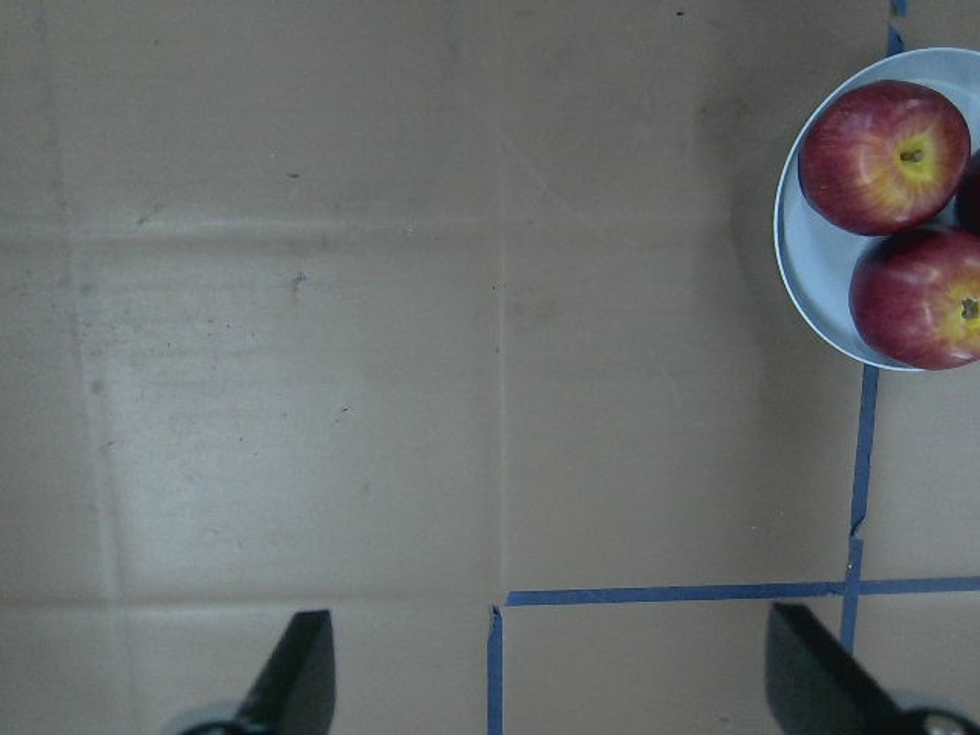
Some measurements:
The apple @ (x=885, y=152), left or right of the fingertips, and how much? Use a full sentence.
In the left-right direction, the apple @ (x=885, y=152) is displaced from the claw by 0.183 m right.
Would the apple @ (x=885, y=152) remain out ahead of the end effector after it moves 0.1 m forward?
Yes
I'm trying to aim at the plate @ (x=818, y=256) — tell me the sideways and up/down shift. Use a full sentence.
To line the gripper up with the plate, it should move 0.182 m right and 0.100 m up.
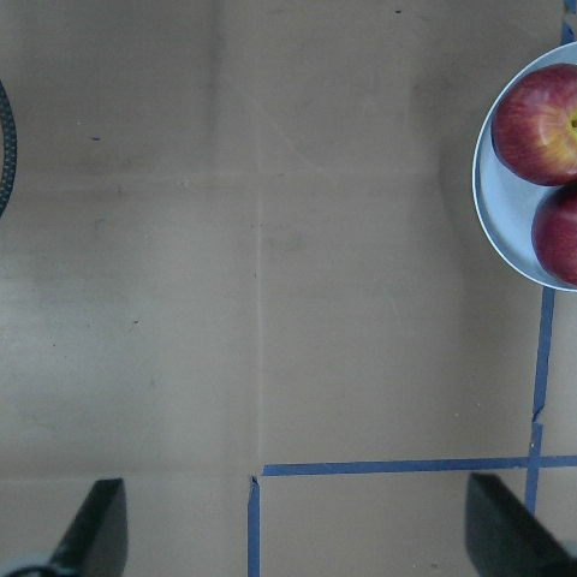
The apple @ (x=559, y=119), left or right of the fingertips, and how much? Use a full sentence.
In the left-right direction, the apple @ (x=559, y=119) is displaced from the claw by 0.183 m right.
Would the plate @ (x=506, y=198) remain out ahead of the end effector after it moves 0.36 m forward?
No
I'm trying to aim at the plate — tell me the sideways and up/down shift. Use a full sentence.
To line the gripper up with the plate, it should move 0.182 m right and 0.102 m up.
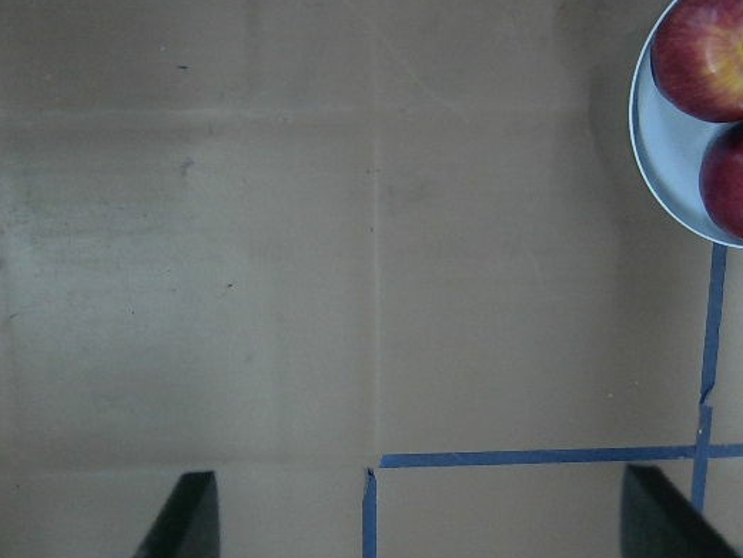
The plate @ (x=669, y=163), left or right of the fingertips, and how much? Use a full sentence.
In the left-right direction, the plate is displaced from the claw by 0.183 m right.
Would the plate remain out ahead of the end effector after it moves 0.1 m forward?
Yes
I'm trying to aim at the apple @ (x=732, y=42) — tell me the sideways and up/down shift. Use a full sentence.
To line the gripper up with the apple @ (x=732, y=42), it should move 0.183 m right and 0.149 m up.
